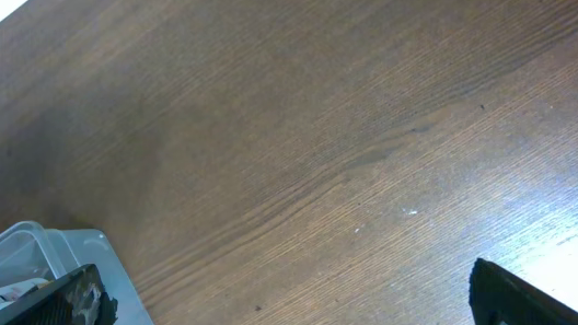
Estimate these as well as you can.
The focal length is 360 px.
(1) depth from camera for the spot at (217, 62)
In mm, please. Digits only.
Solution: 398
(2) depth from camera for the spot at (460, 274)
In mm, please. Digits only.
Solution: 342
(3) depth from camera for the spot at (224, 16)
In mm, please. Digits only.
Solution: 403
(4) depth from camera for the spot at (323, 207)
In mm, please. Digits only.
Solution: 365
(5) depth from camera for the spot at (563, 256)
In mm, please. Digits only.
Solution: 332
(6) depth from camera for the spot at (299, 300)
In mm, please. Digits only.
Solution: 359
